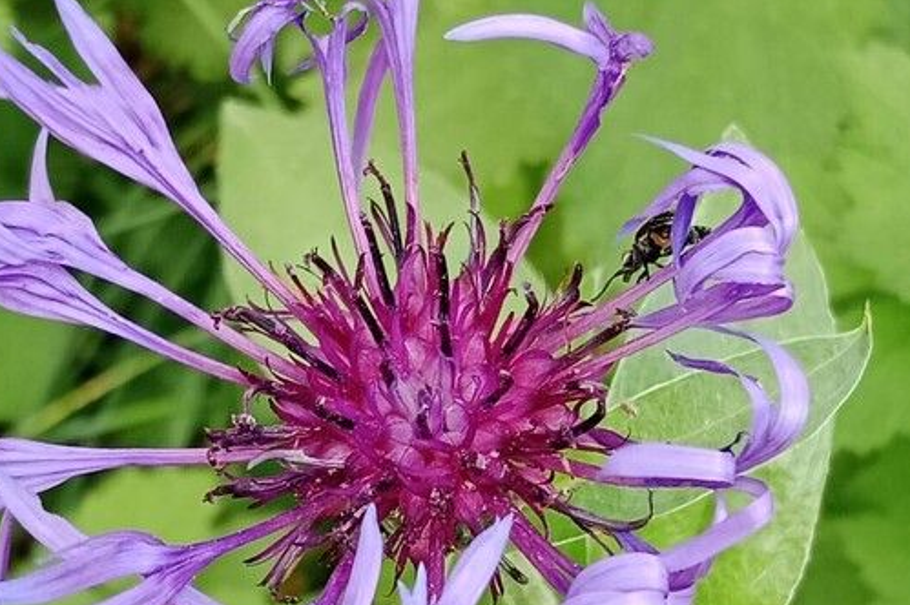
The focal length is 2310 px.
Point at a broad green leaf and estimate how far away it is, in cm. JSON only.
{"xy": [723, 398], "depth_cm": 16.0}
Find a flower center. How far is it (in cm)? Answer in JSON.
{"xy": [416, 394], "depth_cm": 15.8}
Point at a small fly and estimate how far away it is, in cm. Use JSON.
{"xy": [651, 248], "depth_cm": 16.2}
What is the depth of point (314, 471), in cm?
15.6
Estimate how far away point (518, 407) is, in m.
0.159
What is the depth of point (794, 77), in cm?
22.0
